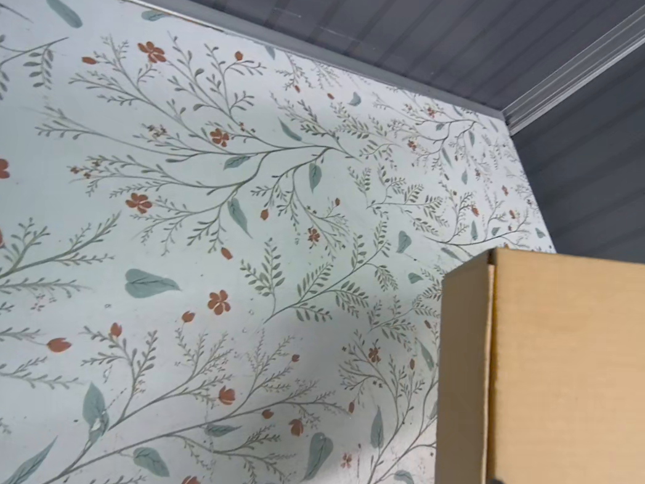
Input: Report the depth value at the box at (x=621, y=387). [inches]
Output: The box at (x=621, y=387) sits about 5.2 in away.
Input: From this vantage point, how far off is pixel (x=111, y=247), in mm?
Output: Close to 279 mm.
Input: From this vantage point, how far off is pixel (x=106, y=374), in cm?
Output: Maybe 25.0 cm.
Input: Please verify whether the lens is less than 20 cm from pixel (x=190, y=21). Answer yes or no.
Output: no
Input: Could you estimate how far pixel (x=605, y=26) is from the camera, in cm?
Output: The camera is 62.8 cm from pixel (x=605, y=26).
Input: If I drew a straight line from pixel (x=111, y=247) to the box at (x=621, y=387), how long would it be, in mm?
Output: Estimated: 281 mm.
